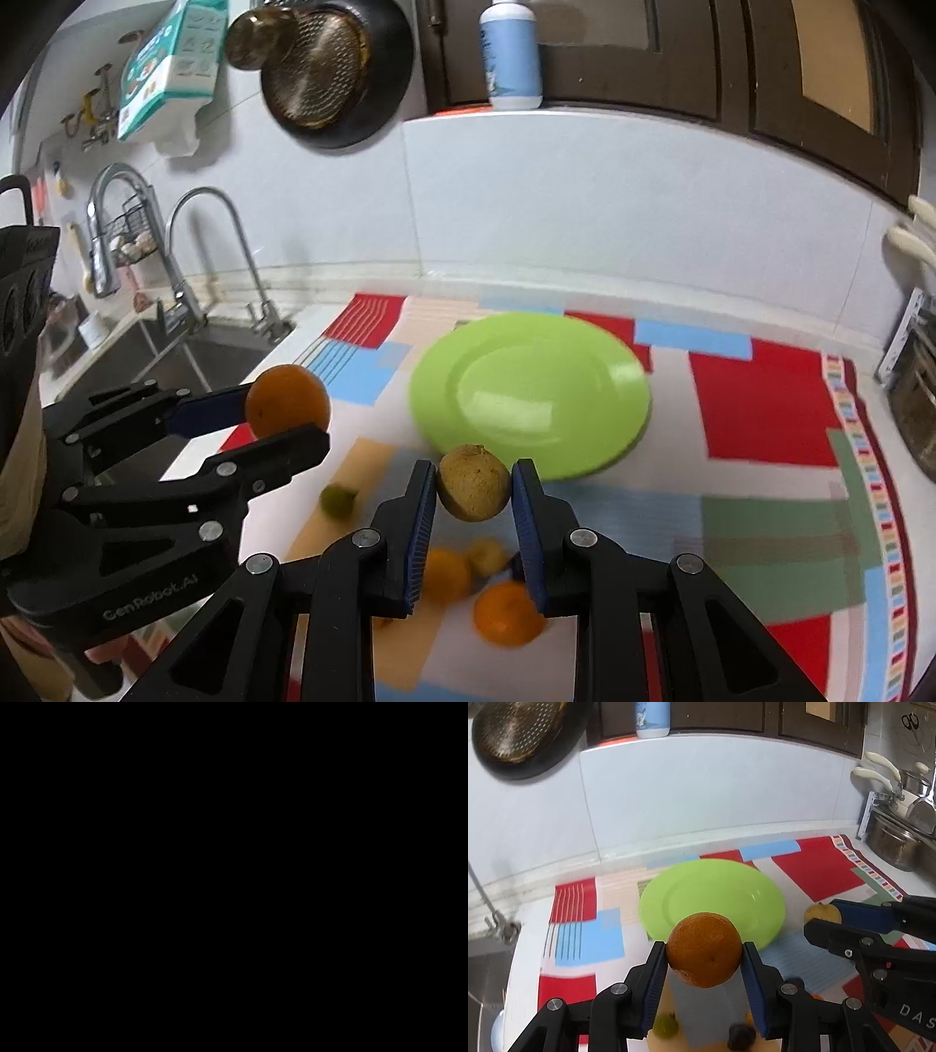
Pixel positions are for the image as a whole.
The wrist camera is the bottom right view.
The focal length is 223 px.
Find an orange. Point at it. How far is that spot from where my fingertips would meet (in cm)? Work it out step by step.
Where the fingertips would meet: pixel (703, 948), depth: about 13.1 cm
Orange: pixel (704, 950), depth: about 10.0 cm
Ahead = object depth - fingertip depth = 10.0 - 13.1 = -3.1 cm
Right of the fingertips: about 0.0 cm
Down from the fingertips: about -0.7 cm
Straight-line distance = sqrt(ahead^2 + right^2 + down^2) = sqrt((-3.1)^2 + 0.0^2 + (-0.7)^2) = 3.2 cm
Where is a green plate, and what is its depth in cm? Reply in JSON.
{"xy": [706, 894], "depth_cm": 36.5}
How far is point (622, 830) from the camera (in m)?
0.374
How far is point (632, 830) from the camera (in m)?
0.382
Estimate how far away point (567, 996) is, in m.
0.215
